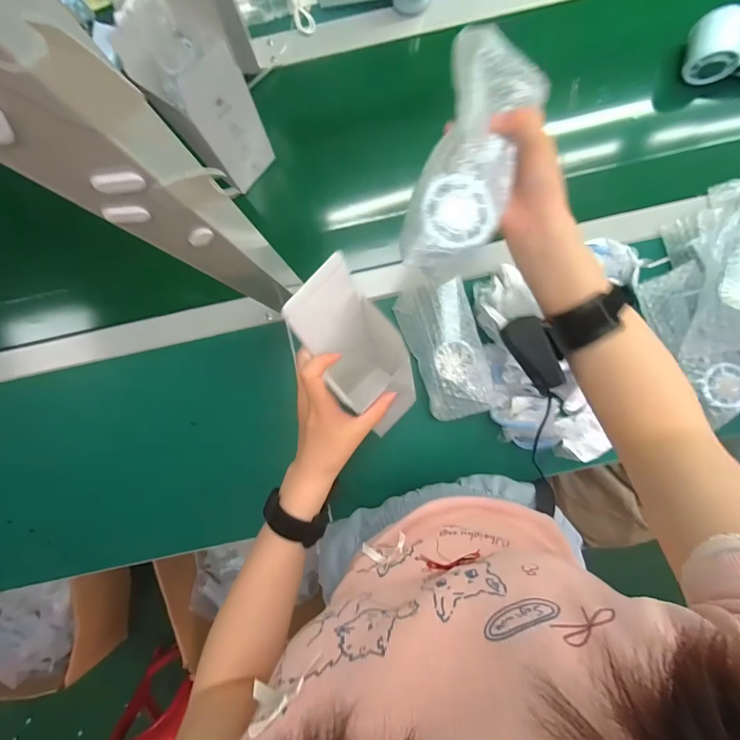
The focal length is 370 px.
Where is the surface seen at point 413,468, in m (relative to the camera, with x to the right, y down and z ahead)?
(0.060, 0.138, 0.519)

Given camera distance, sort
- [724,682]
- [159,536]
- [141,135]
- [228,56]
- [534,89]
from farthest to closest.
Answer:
1. [159,536]
2. [228,56]
3. [534,89]
4. [141,135]
5. [724,682]

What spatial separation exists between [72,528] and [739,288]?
924mm

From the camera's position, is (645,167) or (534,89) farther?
(645,167)

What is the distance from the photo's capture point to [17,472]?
551mm

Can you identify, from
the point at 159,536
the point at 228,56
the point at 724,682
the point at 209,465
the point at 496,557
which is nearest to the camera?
the point at 724,682

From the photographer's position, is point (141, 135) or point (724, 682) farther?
point (141, 135)

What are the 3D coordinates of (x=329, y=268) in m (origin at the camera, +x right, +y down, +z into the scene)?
(-0.032, -0.080, 0.293)

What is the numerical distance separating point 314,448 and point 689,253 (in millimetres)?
537

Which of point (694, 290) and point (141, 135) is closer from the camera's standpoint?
point (141, 135)

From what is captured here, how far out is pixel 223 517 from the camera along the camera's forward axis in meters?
0.585

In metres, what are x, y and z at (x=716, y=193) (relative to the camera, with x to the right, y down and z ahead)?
(0.471, -0.240, 0.503)

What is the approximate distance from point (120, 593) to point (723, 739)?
136.5 centimetres

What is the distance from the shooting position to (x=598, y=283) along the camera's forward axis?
298 mm

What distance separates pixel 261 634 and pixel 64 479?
446 millimetres

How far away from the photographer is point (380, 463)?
0.526 metres

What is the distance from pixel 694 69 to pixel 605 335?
465 millimetres

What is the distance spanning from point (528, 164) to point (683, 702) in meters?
0.319

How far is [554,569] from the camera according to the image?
209 mm

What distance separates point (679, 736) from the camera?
4.24 inches

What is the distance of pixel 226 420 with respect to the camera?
608 millimetres

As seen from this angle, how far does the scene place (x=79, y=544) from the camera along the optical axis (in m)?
0.525

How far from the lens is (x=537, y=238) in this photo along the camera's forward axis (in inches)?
12.04
